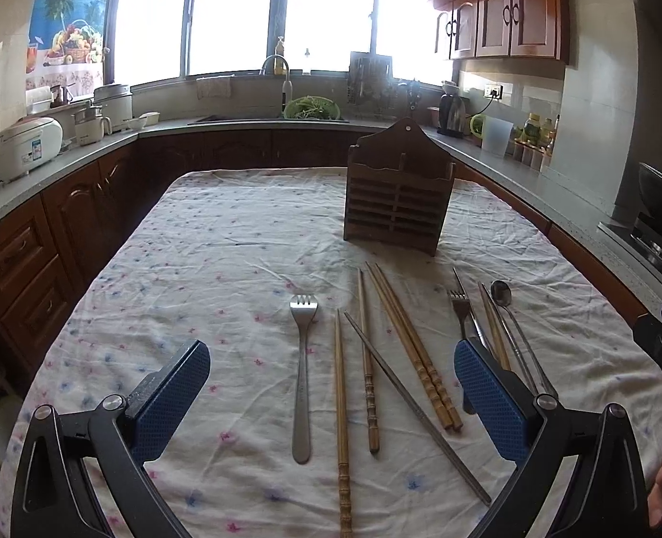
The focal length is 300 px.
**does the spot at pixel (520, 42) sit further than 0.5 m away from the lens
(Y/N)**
Y.

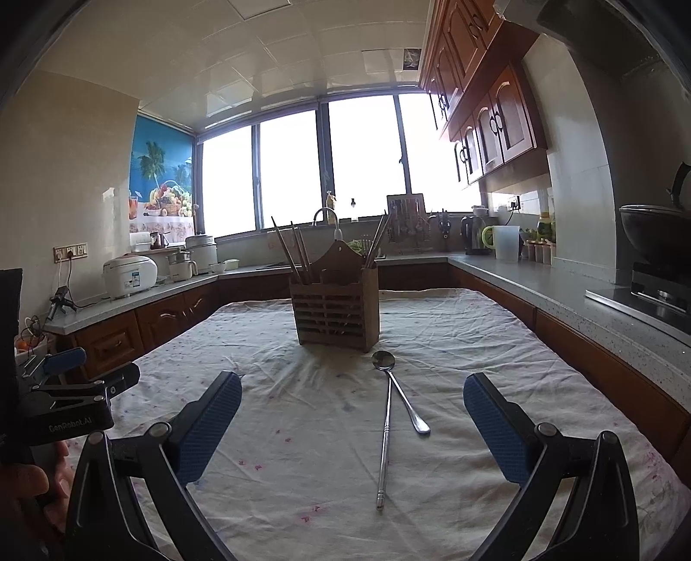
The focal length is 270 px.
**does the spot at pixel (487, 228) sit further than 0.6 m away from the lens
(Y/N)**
Y.

